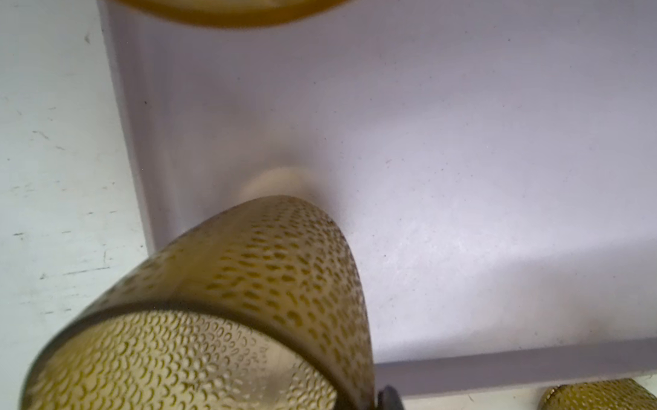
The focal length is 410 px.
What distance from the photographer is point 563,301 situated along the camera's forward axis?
0.587ft

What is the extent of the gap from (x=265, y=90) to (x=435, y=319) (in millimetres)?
116

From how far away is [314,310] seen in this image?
0.298ft

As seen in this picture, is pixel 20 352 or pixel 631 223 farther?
pixel 20 352

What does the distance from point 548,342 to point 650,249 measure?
0.059 metres

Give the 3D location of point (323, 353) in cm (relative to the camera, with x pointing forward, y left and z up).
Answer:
(8.3, 0.1, -2.7)

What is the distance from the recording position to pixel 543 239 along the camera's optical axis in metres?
0.167

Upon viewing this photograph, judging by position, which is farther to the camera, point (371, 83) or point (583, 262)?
point (583, 262)

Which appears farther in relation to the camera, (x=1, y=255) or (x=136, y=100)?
(x=1, y=255)

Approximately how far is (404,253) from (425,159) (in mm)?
39

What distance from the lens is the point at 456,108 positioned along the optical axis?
0.148 meters

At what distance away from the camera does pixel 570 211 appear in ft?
0.533

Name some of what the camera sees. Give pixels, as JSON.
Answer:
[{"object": "dimpled brown glass", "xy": [195, 386]}]

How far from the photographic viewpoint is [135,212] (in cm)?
16.8

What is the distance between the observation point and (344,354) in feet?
0.289

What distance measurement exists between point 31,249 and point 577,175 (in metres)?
0.220

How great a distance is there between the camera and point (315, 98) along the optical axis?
0.148 metres

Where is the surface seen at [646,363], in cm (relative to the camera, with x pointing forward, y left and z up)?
(18.4, -14.9, -6.9)
